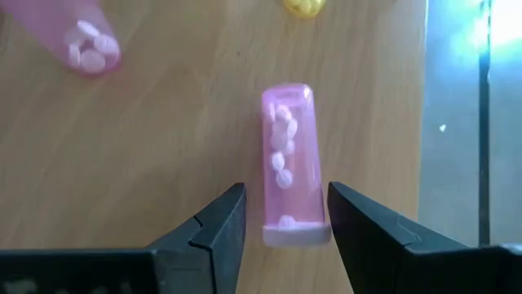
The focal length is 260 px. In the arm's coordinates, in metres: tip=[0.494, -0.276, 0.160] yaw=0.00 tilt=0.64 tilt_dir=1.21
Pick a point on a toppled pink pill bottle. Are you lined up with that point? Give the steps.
Toppled pink pill bottle: at (287, 159)
Where the gripper would land if lowered straight down: (291, 192)
Gap right in the picture ≈ -0.002 m
Gap up in the picture ≈ 0.013 m
Picture right, in the arm's axes = (cos(yaw), sin(yaw)) = (cos(0.00), sin(0.00)) = (1.000, 0.000)
Picture up, in the arm's axes = (-sin(yaw), cos(yaw)) = (0.000, 1.000)
Move = gap right · picture right + gap up · picture up = -0.002 · (1.000, 0.000) + 0.013 · (0.000, 1.000) = (-0.002, 0.013) m
Goal = tip + move = (0.494, -0.276) + (-0.002, 0.013) = (0.492, -0.263) m
Length of the move = √((-0.002)² + 0.013²) = 0.013 m
Lined up (within 0.02 m)? 0.013 < 0.02, so yes
